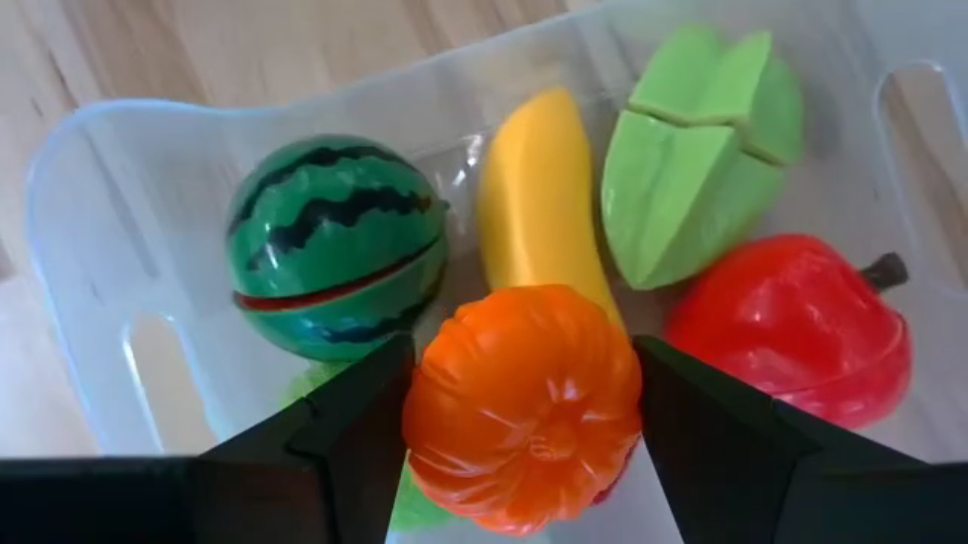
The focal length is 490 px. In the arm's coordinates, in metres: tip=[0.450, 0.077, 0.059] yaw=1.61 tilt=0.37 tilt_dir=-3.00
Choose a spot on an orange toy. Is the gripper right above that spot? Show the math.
Orange toy: at (524, 407)
Where the gripper would land: (532, 361)
Offset right in the image: about -0.003 m
Offset up in the image: about -0.005 m
Image right, in the arm's axes = (cos(yaw), sin(yaw)) = (cos(1.61), sin(1.61)) = (-0.039, 0.999)
Image up, in the arm's axes = (-sin(yaw), cos(yaw)) = (-0.999, -0.039)
Move = offset right * image right + offset up * image up = -0.003 * (-0.039, 0.999) + (-0.005) * (-0.999, -0.039) = (0.005, -0.003) m
Target = tip + move = (0.450, 0.077) + (0.005, -0.003) = (0.455, 0.074) m
Length of the move = sqrt(0.005^2 + (-0.003)^2) = 0.006 m
Lined up (within 0.02 m)? 0.006 < 0.02, so yes
